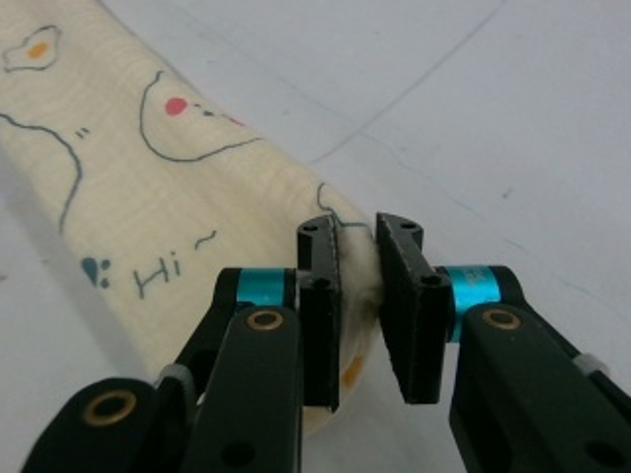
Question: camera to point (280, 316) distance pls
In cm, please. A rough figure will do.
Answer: I'd say 7 cm.

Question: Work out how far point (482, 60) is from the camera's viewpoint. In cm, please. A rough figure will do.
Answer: It's roughly 16 cm from the lens.

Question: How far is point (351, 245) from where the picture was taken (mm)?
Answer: About 100 mm.

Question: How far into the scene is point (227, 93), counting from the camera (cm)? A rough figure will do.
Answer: The depth is 18 cm.

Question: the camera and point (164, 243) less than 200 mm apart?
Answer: Yes.

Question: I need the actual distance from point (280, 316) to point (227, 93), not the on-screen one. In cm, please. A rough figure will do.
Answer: Straight line: 14 cm.

